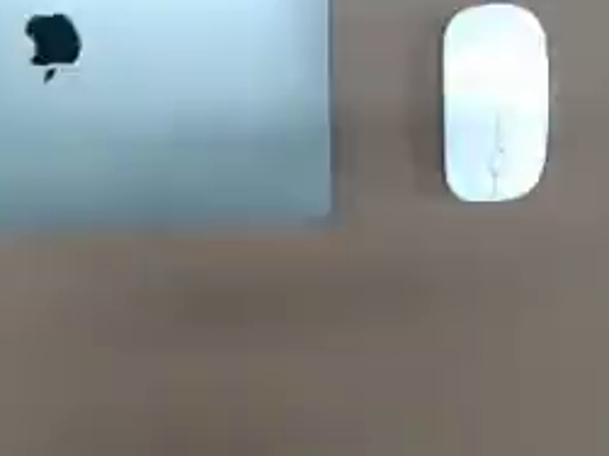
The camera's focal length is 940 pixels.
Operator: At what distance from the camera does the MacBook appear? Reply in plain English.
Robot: In camera coordinates, the MacBook has a depth of 52.0 centimetres.
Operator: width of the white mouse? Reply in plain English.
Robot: From the image, the width of the white mouse is estimated at 6.1 centimetres.
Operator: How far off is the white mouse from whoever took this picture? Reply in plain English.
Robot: The depth of the white mouse is 52.6 centimetres.
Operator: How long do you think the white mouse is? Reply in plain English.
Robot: Along its longest axis, the white mouse measures 11.2 centimetres.
